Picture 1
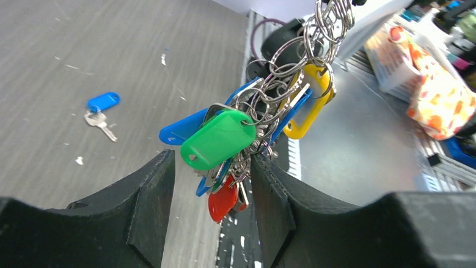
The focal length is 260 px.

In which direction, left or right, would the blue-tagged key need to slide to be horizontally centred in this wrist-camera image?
right
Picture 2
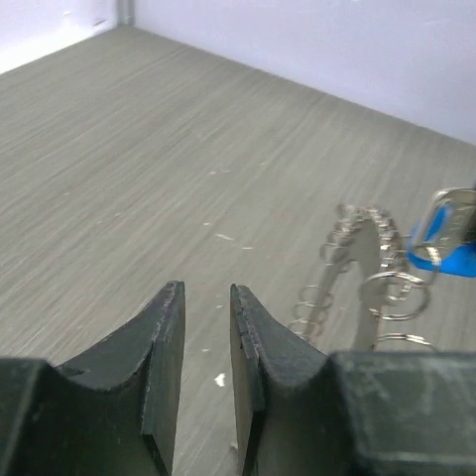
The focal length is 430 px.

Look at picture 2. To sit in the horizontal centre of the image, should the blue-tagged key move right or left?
left
